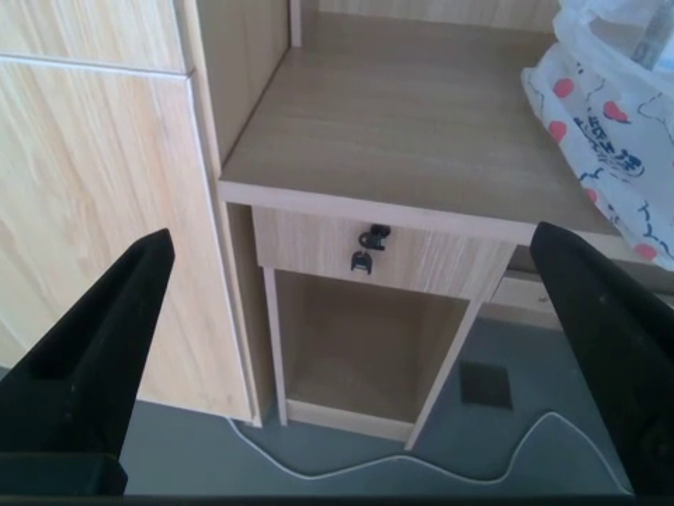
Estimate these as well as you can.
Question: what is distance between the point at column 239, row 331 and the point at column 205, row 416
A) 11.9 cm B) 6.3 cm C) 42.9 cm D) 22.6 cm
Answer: C

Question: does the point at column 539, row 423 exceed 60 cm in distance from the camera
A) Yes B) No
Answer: A

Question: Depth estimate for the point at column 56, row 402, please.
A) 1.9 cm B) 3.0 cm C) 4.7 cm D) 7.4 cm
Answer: D

